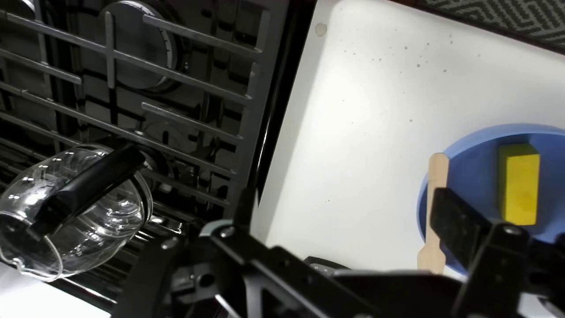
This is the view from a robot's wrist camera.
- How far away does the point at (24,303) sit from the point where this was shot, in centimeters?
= 48.3
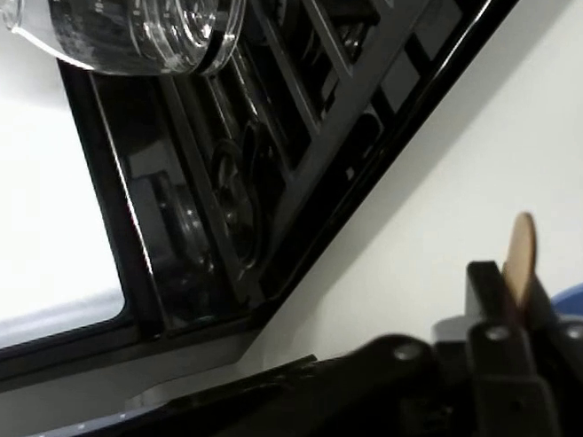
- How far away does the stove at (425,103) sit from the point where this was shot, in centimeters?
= 36.3
